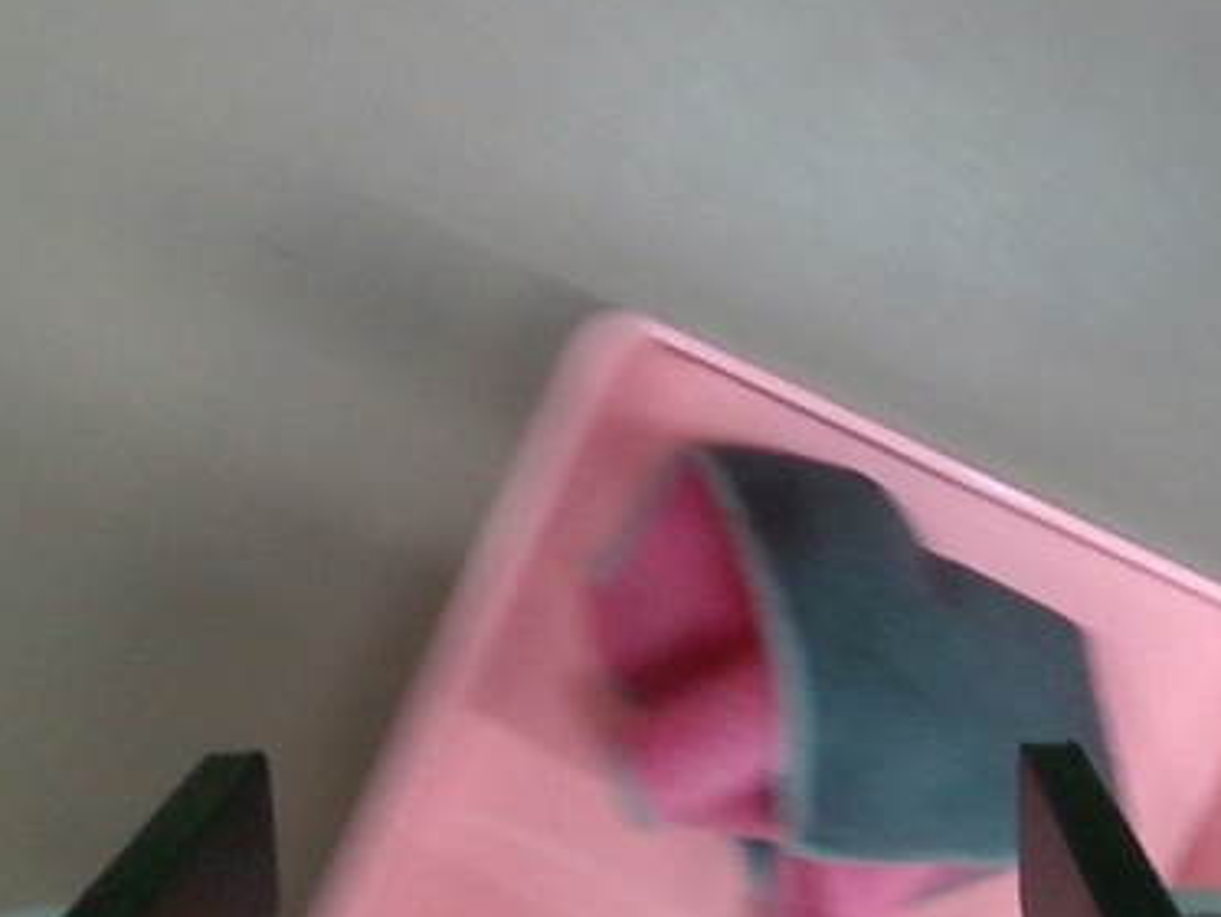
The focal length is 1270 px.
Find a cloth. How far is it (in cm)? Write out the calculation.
Pixel: (872, 679)
Endpoints: (684, 827), (943, 558)
Apparent span = √((943 - 684)² + (827 - 558)²) = 373 px
True span ≈ 10.8 cm
Depth = focal length · true span / apparent span = 1270 · 10.8 / 373 = 36.8 cm
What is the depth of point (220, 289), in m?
0.404
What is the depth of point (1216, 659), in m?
0.401
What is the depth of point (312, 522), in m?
0.406
